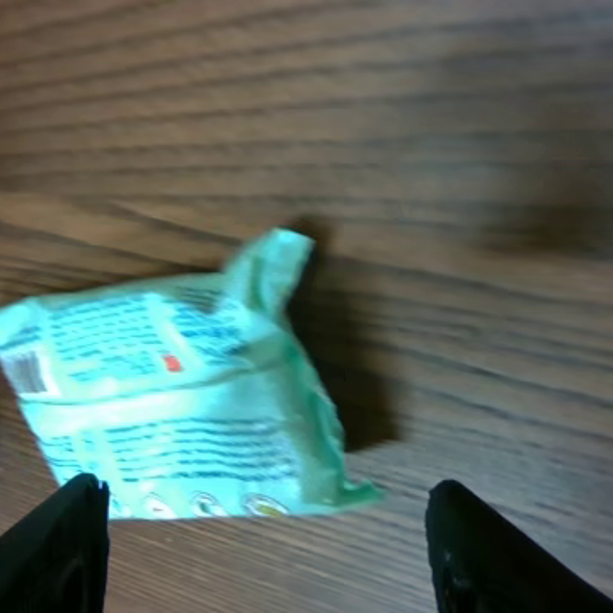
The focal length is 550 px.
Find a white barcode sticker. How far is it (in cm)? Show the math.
Location: (26, 373)
Endpoints: (17, 353), (37, 394)
Size in the image = √((37 − 17)² + (394 − 353)²) = 46 px
Real size ≈ 1.4 cm
Depth = focal length × real size / size in the image = 550 × 1.4 / 46 = 16.7 cm
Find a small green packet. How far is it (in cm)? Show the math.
Location: (177, 406)
Endpoints: (147, 281), (212, 515)
Size in the image = √((212 − 147)² + (515 − 281)²) = 243 px
Real size ≈ 6.7 cm
Depth = focal length × real size / size in the image = 550 × 6.7 / 243 = 15.2 cm
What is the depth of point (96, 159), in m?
0.166
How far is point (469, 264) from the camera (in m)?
0.134
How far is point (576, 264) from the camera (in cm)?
12.5
